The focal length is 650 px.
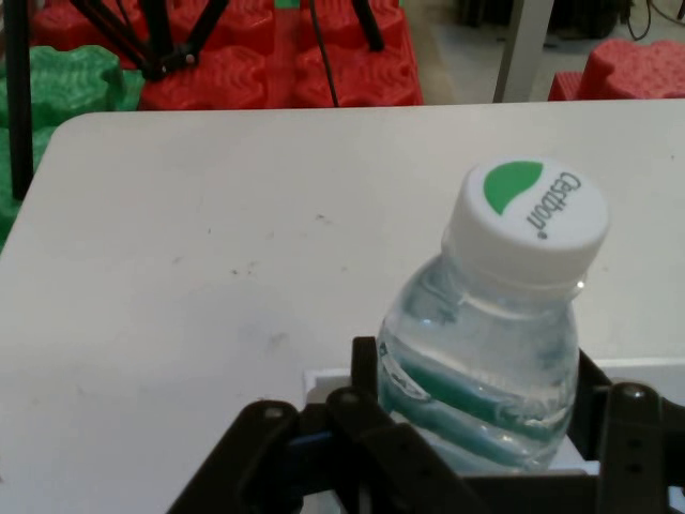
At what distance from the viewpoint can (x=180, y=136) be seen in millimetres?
489

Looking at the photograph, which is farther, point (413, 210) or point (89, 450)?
point (413, 210)

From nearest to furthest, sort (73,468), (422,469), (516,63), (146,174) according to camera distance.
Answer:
(422,469)
(73,468)
(146,174)
(516,63)

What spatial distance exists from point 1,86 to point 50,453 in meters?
0.47

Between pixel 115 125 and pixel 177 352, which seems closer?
pixel 177 352

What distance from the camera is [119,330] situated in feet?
1.18

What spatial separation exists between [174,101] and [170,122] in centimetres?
14.0

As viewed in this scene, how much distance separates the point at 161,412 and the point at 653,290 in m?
0.28

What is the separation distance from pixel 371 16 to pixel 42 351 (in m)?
0.46

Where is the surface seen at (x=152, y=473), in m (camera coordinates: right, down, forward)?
(-0.088, 0.100, 0.300)

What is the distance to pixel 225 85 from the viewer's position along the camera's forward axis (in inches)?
25.37

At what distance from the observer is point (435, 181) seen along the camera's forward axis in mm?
452

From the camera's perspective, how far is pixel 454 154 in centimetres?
47.4

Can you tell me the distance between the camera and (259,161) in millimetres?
468

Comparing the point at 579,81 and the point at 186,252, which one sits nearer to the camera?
the point at 186,252

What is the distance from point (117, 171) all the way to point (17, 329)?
142mm

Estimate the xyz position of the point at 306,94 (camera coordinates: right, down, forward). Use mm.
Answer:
(-36, -158, 637)

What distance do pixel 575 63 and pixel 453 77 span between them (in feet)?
1.15

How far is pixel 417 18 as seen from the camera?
5.999ft

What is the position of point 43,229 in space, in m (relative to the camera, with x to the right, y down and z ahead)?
(-0.191, -0.017, 0.417)

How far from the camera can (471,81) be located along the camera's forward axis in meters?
1.60

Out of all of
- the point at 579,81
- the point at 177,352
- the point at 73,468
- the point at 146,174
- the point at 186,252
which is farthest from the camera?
the point at 579,81

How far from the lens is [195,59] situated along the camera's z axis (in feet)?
2.15
